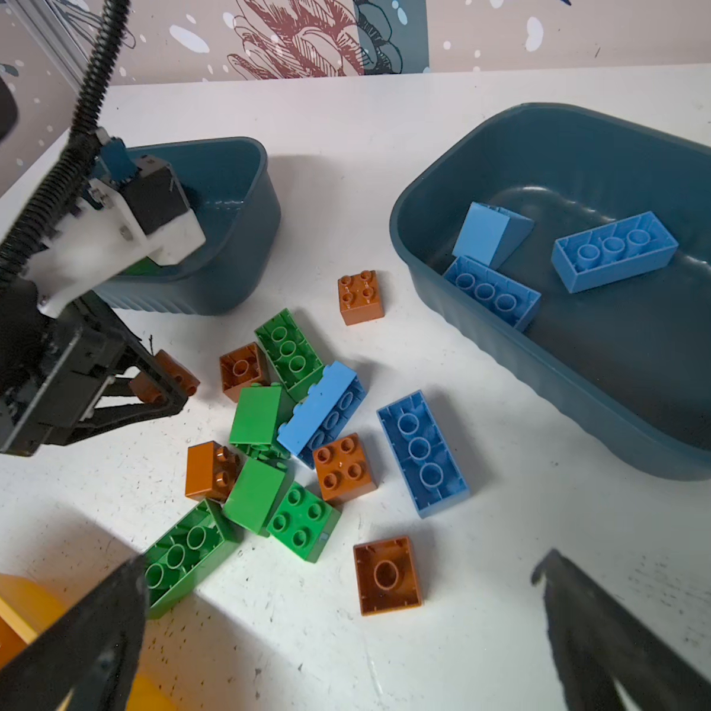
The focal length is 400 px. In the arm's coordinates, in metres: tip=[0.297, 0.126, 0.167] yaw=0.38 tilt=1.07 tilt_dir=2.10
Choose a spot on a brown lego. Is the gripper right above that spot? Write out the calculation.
Brown lego: pixel (386, 579)
Going straight down, the gripper lands at: (414, 604)
Error right in the image ~ -0.015 m
Error up in the image ~ 0.011 m
Image right, in the arm's axes = (cos(yaw), sin(yaw)) = (cos(0.38), sin(0.38)) = (0.929, 0.371)
Image up, in the arm's axes = (-sin(yaw), cos(yaw)) = (-0.371, 0.929)
Move = error right * image right + error up * image up = -0.015 * (0.929, 0.371) + 0.011 * (-0.371, 0.929) = (-0.018, 0.005) m
New position = tip + move = (0.297, 0.126) + (-0.018, 0.005) = (0.279, 0.131) m
Length of the move = sqrt((-0.018)**2 + 0.005**2) = 0.019 m
Lined up (within 0.02 m)? 0.019 < 0.02, so yes
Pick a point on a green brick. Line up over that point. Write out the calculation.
Green brick: pixel (192, 549)
Going straight down, the gripper lands at: (414, 604)
Error right in the image ~ -0.134 m
Error up in the image ~ 0.030 m
Image right, in the arm's axes = (cos(yaw), sin(yaw)) = (cos(0.38), sin(0.38)) = (0.929, 0.371)
Image up, in the arm's axes = (-sin(yaw), cos(yaw)) = (-0.371, 0.929)
Move = error right * image right + error up * image up = -0.134 * (0.929, 0.371) + 0.030 * (-0.371, 0.929) = (-0.136, -0.022) m
New position = tip + move = (0.297, 0.126) + (-0.136, -0.022) = (0.161, 0.104) m
Length of the move = sqrt((-0.136)**2 + (-0.022)**2) = 0.138 m
Lined up before moving (within 0.02 m)? 0.138 >= 0.02, so no
